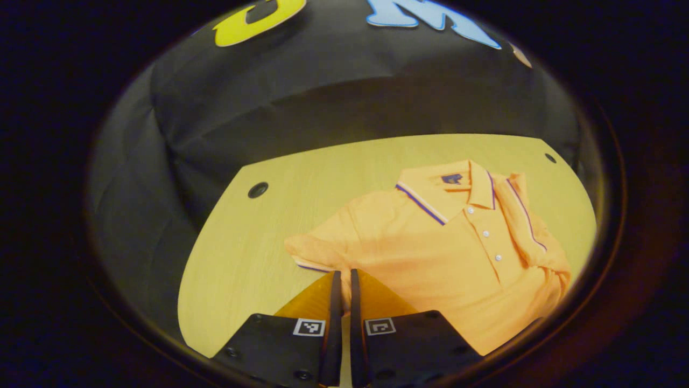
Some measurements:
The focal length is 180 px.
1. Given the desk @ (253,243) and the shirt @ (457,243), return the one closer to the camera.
shirt
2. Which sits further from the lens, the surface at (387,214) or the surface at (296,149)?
surface at (296,149)
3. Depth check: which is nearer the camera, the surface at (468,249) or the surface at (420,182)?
surface at (468,249)
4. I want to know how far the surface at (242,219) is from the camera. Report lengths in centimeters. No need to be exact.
30
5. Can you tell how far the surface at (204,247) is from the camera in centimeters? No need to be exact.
26
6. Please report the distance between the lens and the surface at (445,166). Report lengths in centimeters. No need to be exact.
29
